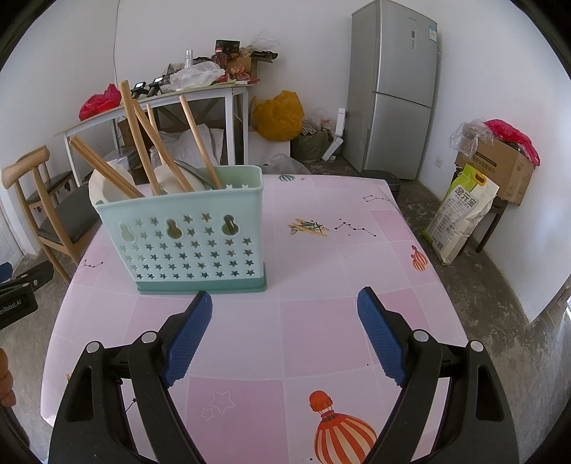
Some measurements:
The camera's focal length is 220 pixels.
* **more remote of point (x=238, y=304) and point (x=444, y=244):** point (x=444, y=244)
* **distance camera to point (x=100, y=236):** 33.7 cm
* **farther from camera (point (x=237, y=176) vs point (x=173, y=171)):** point (x=237, y=176)
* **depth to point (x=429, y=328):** 22.2 cm
